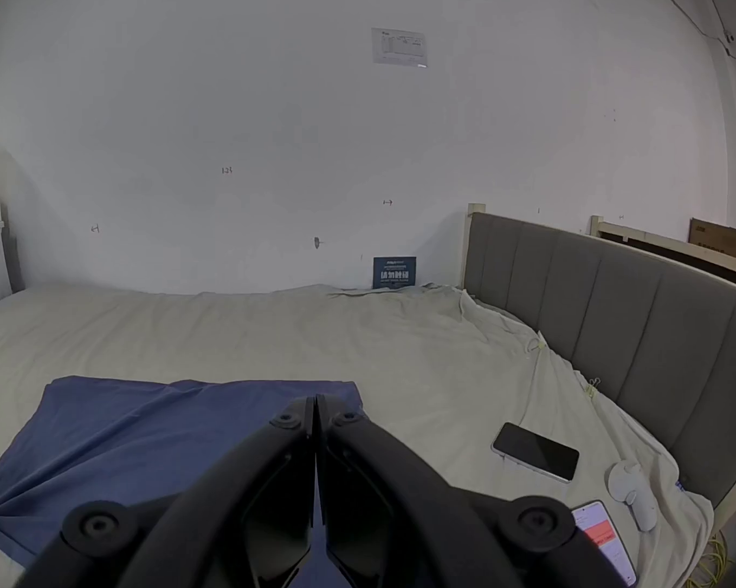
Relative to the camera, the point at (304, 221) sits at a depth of 110.6 cm.
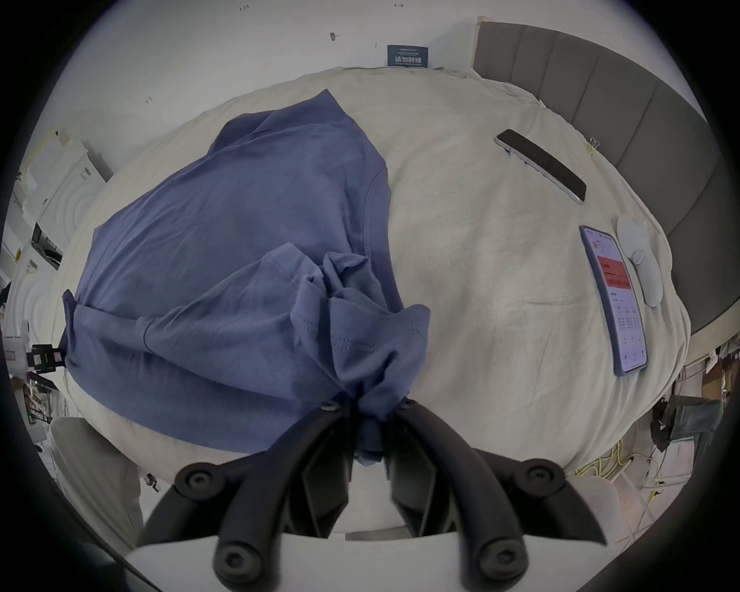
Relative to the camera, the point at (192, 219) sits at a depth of 19.2 cm.
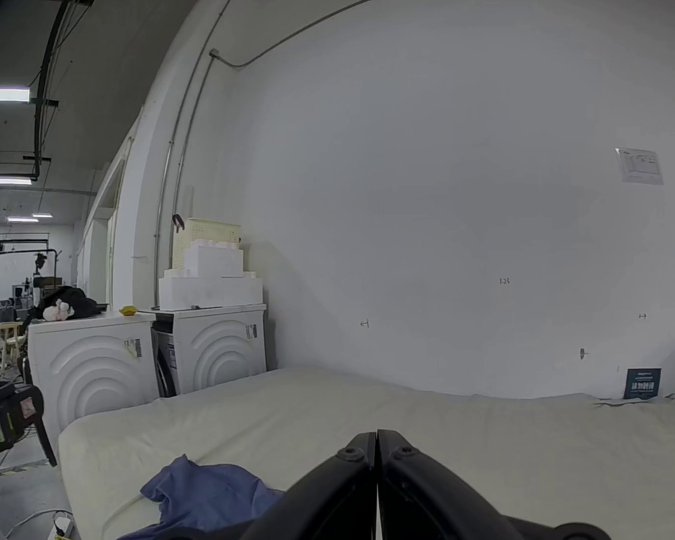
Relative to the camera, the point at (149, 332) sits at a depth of 99.6 cm.
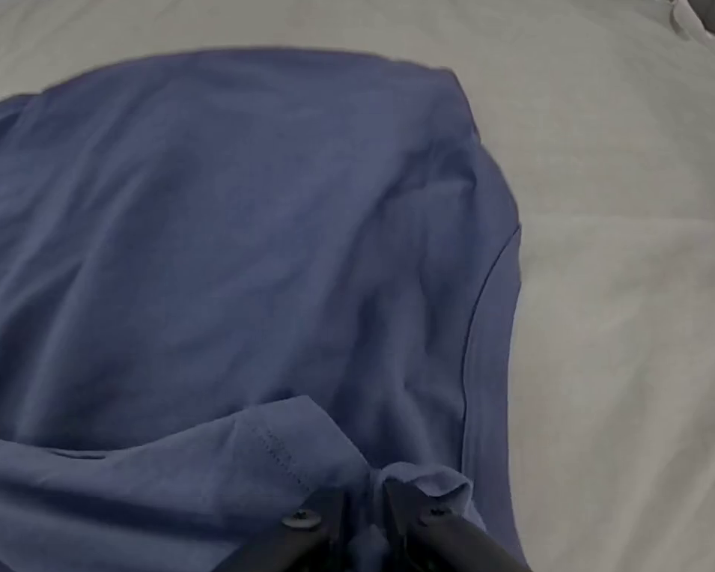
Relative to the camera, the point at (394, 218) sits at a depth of 16.9 cm.
